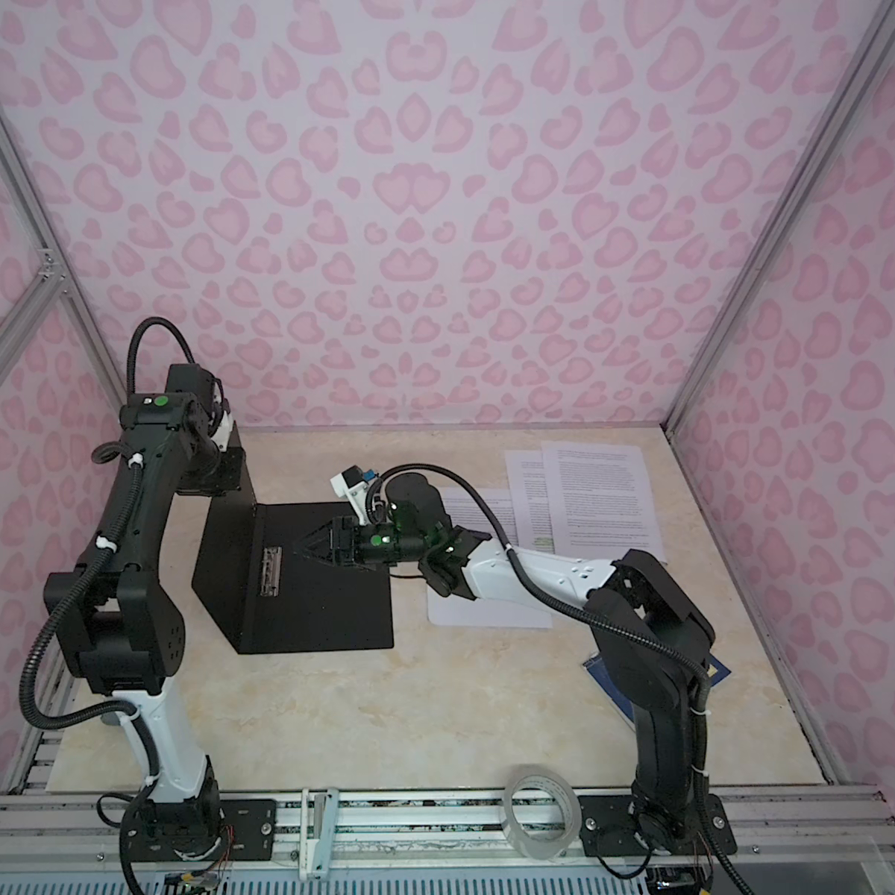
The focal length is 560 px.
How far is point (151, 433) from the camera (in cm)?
59.4
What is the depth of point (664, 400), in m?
1.226
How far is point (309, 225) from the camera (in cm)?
92.7
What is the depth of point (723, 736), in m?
0.830
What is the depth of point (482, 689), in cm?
87.6
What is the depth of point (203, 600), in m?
0.755
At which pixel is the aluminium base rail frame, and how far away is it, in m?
(842, 842), 0.742 m
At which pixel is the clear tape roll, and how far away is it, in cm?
(533, 848), 71.6 cm
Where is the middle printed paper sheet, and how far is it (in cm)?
(533, 518), 107.9 cm
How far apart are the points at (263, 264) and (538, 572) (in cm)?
71.0
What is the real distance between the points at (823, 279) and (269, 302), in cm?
90.2
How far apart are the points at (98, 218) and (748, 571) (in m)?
1.304
